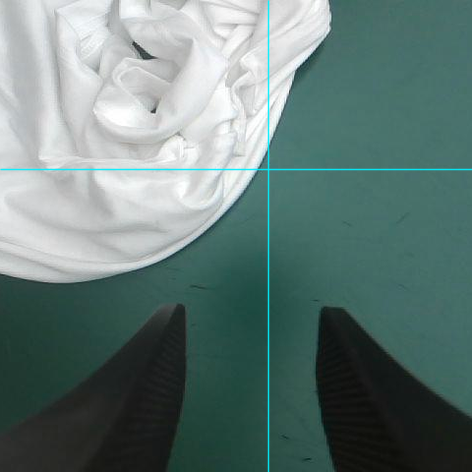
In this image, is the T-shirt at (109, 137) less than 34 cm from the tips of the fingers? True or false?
True.
